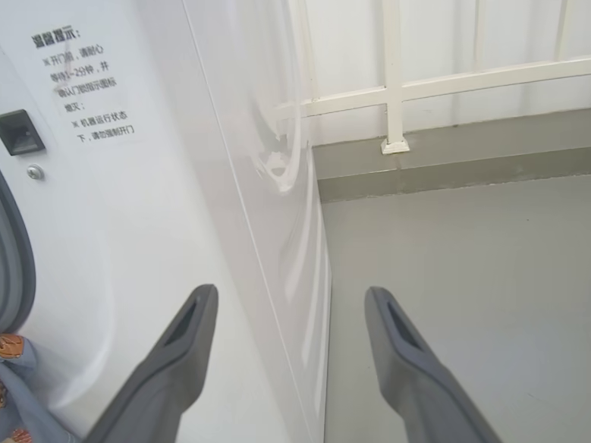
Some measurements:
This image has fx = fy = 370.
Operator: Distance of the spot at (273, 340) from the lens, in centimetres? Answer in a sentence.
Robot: The camera sees the spot at (273, 340) at a depth of 27.0 centimeters.
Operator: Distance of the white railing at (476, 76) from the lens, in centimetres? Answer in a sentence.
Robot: The camera sees the white railing at (476, 76) at a depth of 83.8 centimeters.
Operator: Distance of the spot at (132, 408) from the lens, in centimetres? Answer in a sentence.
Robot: The camera sees the spot at (132, 408) at a depth of 6.0 centimeters.
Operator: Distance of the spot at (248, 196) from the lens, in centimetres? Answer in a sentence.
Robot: The camera sees the spot at (248, 196) at a depth of 24.0 centimeters.
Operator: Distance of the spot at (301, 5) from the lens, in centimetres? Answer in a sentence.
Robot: The camera sees the spot at (301, 5) at a depth of 80.1 centimeters.
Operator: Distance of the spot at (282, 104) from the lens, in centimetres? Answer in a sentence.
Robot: The camera sees the spot at (282, 104) at a depth of 37.5 centimeters.
